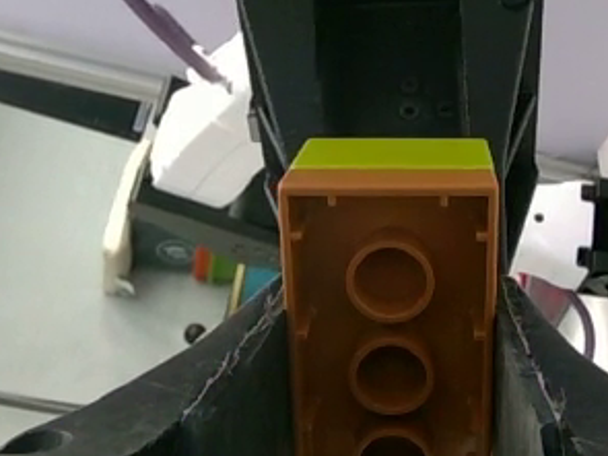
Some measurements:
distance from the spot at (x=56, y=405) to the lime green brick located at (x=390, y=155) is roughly 9 feet
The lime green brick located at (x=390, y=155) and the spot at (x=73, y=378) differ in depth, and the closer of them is the lime green brick located at (x=390, y=155).
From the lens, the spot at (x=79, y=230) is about 10 feet away.
